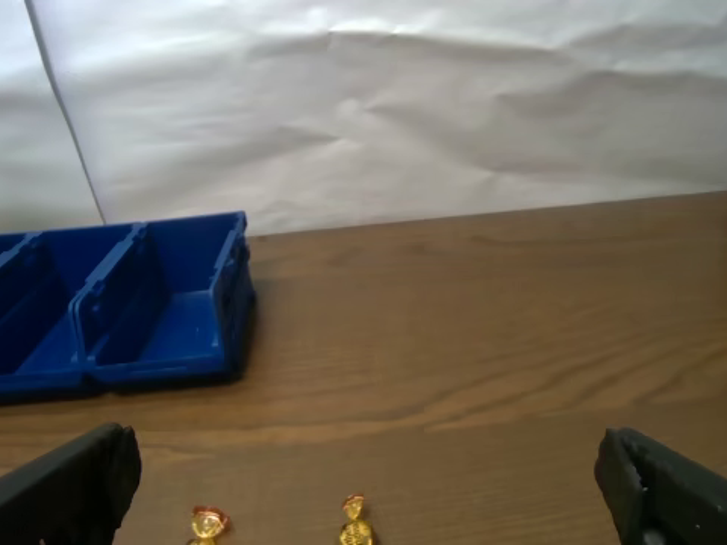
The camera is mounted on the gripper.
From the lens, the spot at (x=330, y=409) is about 34.9 cm away.
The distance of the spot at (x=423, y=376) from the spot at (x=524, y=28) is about 39.6 cm.
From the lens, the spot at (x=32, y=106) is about 52.4 cm away.
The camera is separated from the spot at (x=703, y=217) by 57.8 cm.
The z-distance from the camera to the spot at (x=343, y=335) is 42.5 cm.
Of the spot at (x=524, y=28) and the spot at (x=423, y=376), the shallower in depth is the spot at (x=423, y=376).
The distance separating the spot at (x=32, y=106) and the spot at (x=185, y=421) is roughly 39.6 cm.
